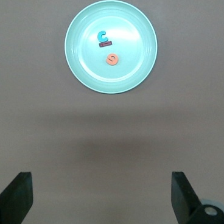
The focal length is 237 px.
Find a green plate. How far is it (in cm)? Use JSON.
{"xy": [130, 70], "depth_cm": 52.8}
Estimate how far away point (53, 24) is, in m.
0.52
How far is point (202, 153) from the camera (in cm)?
55.6
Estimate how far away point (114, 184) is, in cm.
56.4
